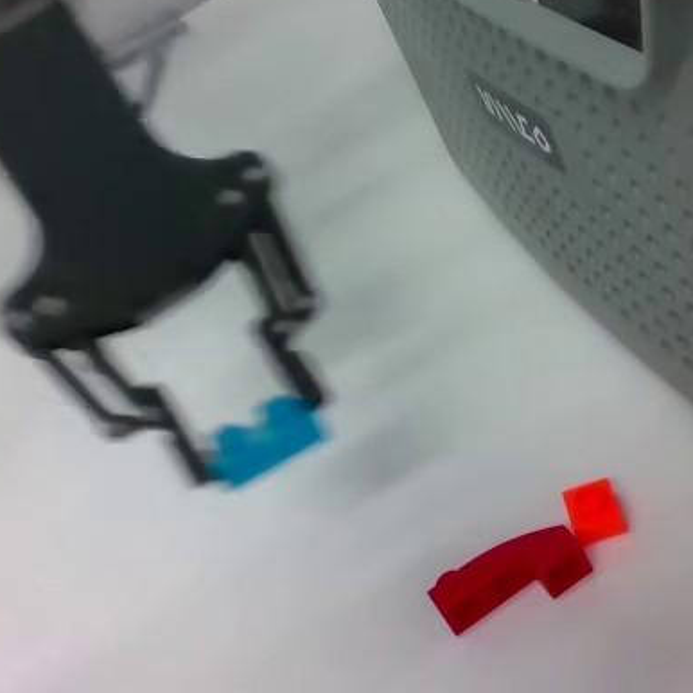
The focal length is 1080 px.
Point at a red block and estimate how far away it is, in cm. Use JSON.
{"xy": [596, 514], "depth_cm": 33.9}
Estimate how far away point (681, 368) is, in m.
0.34
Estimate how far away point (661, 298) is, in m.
0.31
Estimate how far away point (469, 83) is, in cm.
36.0
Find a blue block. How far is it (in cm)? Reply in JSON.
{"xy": [250, 451], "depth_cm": 34.4}
